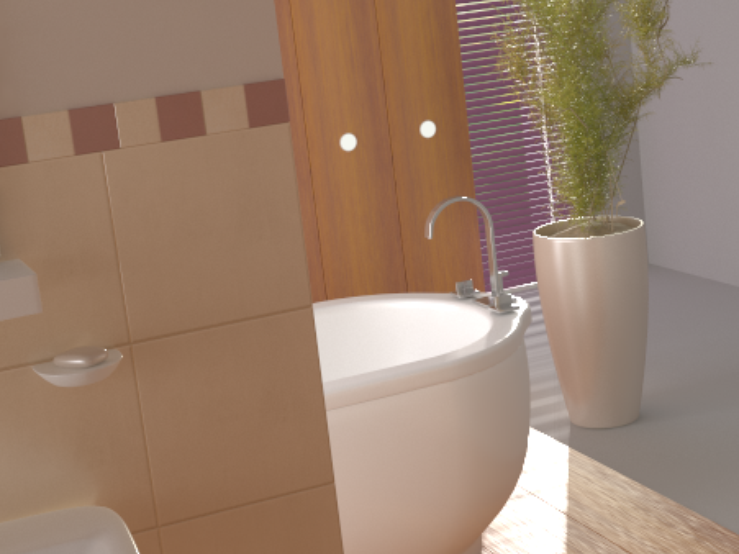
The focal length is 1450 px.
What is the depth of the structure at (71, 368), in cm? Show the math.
Edges: (33, 370), (122, 358)
True size: about 11.9 cm
Size in pixels = sqrt((122 - 33)^2 + (370 - 358)^2) = 90 px
Depth = focal length * true size / size in pixels = 1450 * 11.9 / 90 = 191.7 cm
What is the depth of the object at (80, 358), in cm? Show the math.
Edges: (52, 360), (108, 356)
True size: about 7.4 cm
Size in pixels = sqrt((108 - 52)^2 + (360 - 356)^2) = 56 px
Depth = focal length * true size / size in pixels = 1450 * 7.4 / 56 = 191.6 cm
